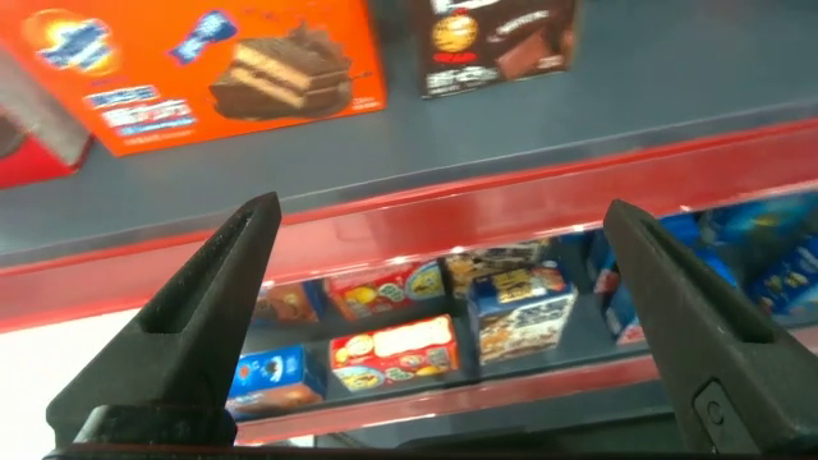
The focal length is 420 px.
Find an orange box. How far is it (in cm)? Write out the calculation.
Location: (205, 64)
Edges: (35, 77), (382, 77)
Size in the image = 382 - 35 = 347 px
Physical size: about 18.3 cm
Distance = focal length * physical size / size in the image = 420 * 18.3 / 347 = 22.1 cm
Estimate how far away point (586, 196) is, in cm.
22.1
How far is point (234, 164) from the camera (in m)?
0.242
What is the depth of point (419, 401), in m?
0.548
